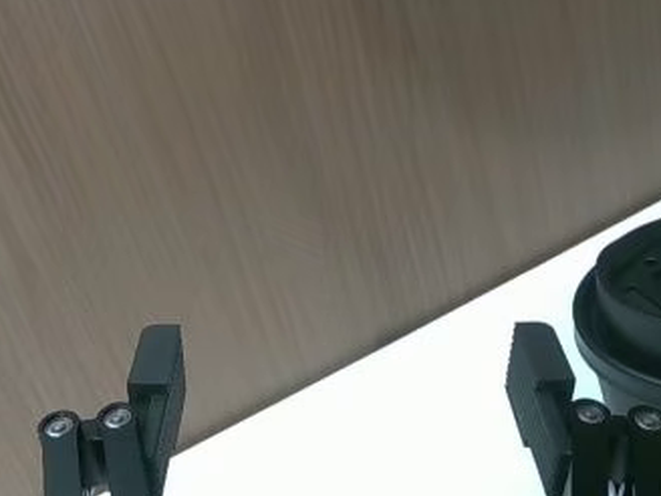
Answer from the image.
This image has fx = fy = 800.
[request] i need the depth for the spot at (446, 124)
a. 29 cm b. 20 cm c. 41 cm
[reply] c
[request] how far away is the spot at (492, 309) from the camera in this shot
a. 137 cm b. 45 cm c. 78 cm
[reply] b
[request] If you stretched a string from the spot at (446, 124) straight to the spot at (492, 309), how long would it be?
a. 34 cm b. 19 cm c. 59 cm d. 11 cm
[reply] d
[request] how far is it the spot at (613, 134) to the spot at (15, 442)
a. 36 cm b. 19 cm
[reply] a
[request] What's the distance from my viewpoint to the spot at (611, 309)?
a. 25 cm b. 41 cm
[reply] a
